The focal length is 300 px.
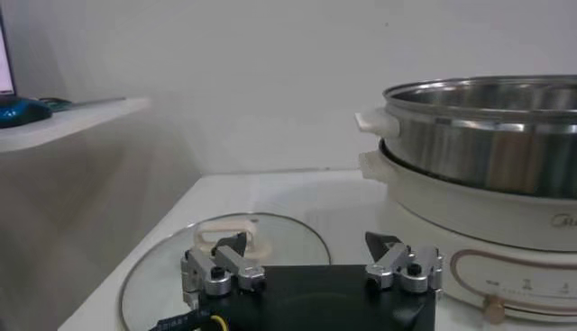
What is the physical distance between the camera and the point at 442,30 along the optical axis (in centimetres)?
61.1

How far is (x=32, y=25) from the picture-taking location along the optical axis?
659 millimetres

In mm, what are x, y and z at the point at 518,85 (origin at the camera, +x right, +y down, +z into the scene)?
(340, -123, 438)

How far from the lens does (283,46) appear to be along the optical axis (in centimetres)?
64.4

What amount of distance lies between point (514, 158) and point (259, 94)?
1.756 ft

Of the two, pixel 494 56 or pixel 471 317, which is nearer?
pixel 471 317

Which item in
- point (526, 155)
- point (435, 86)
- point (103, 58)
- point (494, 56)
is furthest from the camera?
point (103, 58)

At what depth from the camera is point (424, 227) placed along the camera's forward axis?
328 mm

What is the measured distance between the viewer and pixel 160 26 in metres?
0.64

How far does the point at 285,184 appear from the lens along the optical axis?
2.209 ft

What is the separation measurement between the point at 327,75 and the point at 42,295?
111.4 cm

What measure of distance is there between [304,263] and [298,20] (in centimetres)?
49.1

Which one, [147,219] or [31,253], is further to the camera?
[31,253]

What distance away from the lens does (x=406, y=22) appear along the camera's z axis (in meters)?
0.61

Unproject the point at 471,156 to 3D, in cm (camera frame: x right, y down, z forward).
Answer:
(16.2, -1.1, 26.5)

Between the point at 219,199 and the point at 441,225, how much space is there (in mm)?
443

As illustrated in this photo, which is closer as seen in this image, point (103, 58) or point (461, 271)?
point (461, 271)

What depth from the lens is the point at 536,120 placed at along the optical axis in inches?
9.03

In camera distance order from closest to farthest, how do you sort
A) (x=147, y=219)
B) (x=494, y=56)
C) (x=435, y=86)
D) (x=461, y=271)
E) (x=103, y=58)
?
(x=461, y=271), (x=435, y=86), (x=494, y=56), (x=103, y=58), (x=147, y=219)

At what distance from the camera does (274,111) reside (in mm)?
695

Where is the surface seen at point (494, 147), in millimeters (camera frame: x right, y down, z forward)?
(173, -17, 250)

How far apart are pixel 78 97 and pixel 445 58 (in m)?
0.85

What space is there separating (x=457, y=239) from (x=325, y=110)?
448mm
